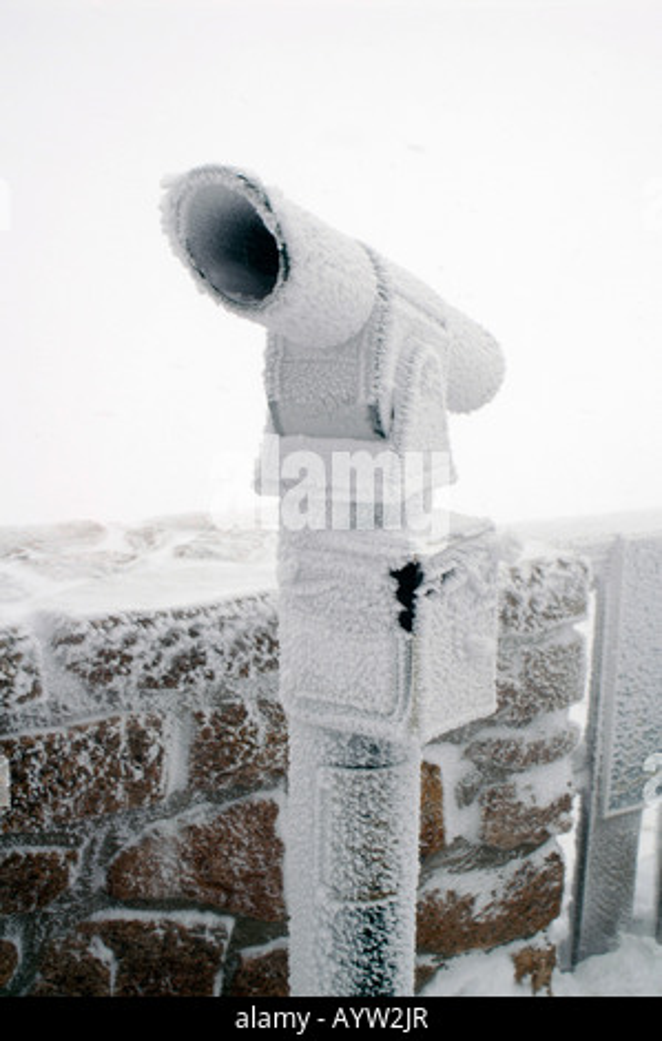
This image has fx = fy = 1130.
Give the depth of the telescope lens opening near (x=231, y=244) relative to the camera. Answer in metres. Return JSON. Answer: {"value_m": 1.09}
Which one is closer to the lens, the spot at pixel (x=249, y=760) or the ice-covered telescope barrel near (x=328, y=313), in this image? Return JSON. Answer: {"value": "ice-covered telescope barrel near (x=328, y=313)"}
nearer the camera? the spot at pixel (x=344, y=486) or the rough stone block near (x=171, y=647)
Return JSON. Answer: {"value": "spot at pixel (x=344, y=486)"}
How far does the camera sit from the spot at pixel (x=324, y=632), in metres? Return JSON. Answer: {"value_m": 1.23}
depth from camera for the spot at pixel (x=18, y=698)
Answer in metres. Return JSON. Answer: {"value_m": 1.35}
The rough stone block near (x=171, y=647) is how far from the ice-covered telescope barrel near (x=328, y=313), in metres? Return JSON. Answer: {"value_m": 0.54}
